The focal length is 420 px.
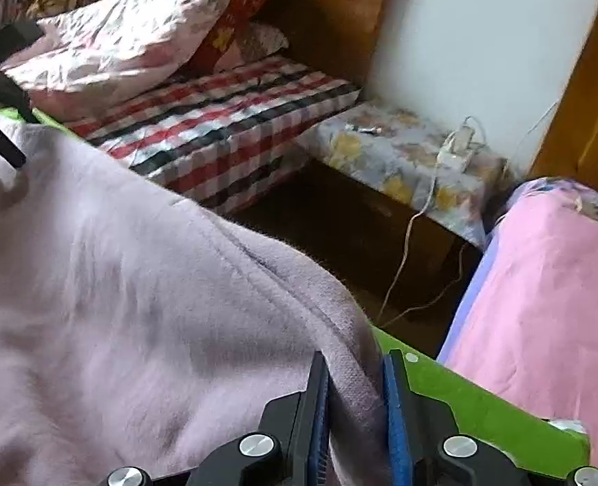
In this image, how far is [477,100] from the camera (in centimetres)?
119.4

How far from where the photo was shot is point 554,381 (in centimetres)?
42.3

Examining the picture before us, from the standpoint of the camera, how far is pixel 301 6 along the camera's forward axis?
1.336 m

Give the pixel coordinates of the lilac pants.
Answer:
[90,301]

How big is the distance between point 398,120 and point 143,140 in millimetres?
756

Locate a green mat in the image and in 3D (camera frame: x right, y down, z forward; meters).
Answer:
(489,404), at (0.143, 0.124, 0.285)

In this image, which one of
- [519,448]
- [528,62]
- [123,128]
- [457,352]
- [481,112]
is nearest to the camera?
[519,448]

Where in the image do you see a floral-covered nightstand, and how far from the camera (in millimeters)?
[392, 149], 1075 millimeters

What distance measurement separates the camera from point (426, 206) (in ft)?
3.285

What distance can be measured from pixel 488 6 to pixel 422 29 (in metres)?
0.227

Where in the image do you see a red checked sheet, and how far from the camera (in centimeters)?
(228, 115), 103.1 centimeters

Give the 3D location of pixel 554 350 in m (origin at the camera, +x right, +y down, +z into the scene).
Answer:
(0.328, 0.138, 0.466)

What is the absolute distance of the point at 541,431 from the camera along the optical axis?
0.268 meters

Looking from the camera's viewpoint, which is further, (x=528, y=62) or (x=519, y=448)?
(x=528, y=62)

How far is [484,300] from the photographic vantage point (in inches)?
24.19

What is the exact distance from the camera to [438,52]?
1.196m

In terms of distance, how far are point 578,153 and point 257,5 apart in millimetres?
1072

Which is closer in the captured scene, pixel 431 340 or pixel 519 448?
pixel 519 448

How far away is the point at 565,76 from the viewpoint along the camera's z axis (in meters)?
0.998

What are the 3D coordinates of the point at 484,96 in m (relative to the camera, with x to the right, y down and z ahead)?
(0.562, -0.462, 1.175)

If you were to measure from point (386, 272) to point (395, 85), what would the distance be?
0.631 m
